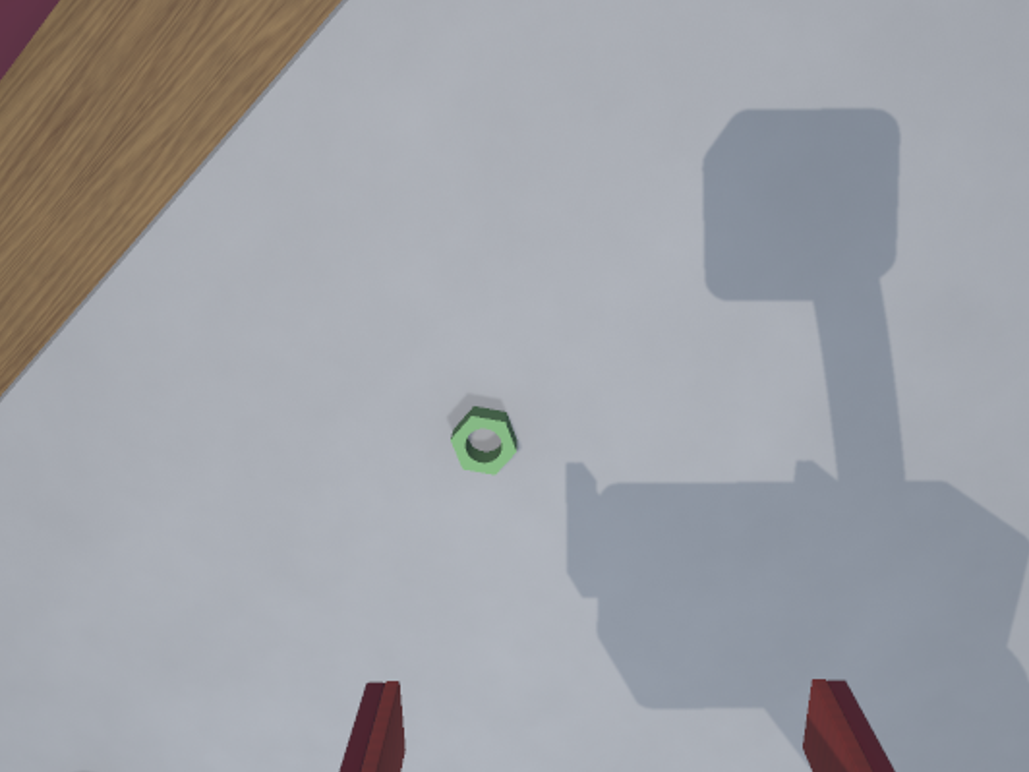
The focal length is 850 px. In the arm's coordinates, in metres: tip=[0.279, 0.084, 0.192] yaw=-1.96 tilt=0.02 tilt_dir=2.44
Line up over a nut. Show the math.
Nut: at (484, 457)
Where the gripper would land: (569, 341)
Error right in the picture: about -0.037 m
Error up in the picture: about -0.051 m
Picture right, in the arm's axes = (cos(yaw), sin(yaw)) = (cos(-1.96), sin(-1.96)) = (-0.379, -0.925)
Picture up, in the arm's axes = (-sin(yaw), cos(yaw)) = (0.925, -0.379)
Move = error right * picture right + error up * picture up = -0.037 * (-0.379, -0.925) + (-0.051) * (0.925, -0.379) = (-0.033, 0.054) m
New position = tip + move = (0.279, 0.084) + (-0.033, 0.054) = (0.246, 0.138) m
Distance to move = sqrt((-0.033)^2 + 0.054^2) = 0.063 m
Lined up to begin with (within 0.02 m)? 0.063 >= 0.02, so no
